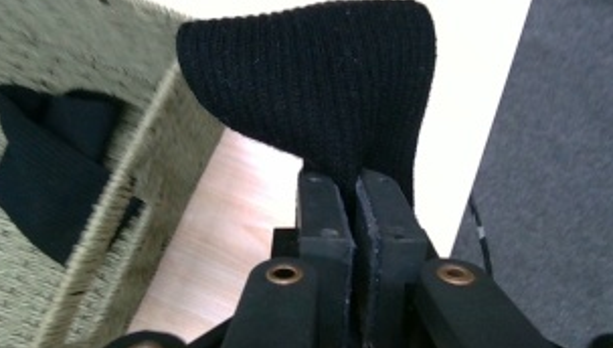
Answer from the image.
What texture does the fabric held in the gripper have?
ribbed knit
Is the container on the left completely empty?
No, there is dark fabric inside it.
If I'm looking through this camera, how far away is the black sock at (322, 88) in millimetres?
104 millimeters
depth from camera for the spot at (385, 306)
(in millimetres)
79 millimeters
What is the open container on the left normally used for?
storing or holding things
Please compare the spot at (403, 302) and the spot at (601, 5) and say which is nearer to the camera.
The spot at (403, 302)
